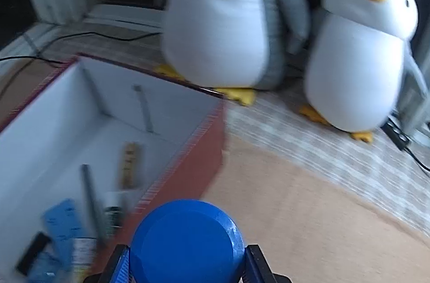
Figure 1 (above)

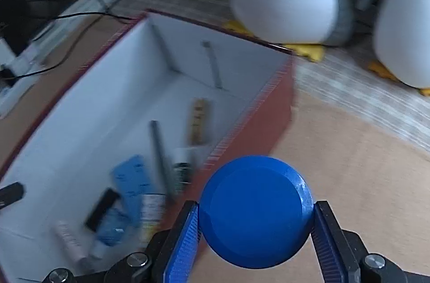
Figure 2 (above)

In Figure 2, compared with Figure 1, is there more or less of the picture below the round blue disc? More
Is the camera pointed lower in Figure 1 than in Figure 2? No
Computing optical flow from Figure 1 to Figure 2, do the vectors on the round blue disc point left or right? Right
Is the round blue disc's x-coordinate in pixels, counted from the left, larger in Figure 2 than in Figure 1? Yes
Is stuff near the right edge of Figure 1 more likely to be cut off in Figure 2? Yes
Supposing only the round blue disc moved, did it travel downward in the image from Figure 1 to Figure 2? No
